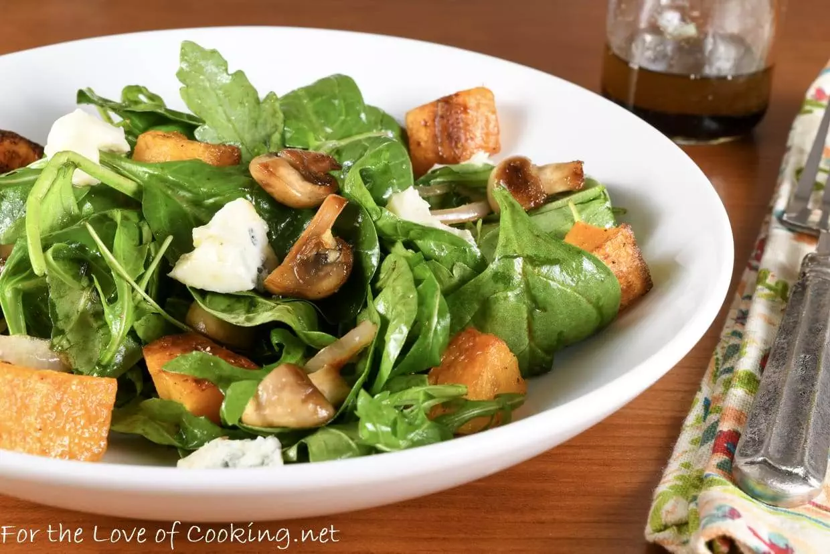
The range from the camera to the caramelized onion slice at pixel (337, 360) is 343 mm.
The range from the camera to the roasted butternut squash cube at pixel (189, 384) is 331 mm.
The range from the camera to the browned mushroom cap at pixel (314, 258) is 353 mm.
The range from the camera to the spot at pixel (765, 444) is 324 mm.
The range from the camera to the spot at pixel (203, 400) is 331 mm.
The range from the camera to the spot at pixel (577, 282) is 356 mm.
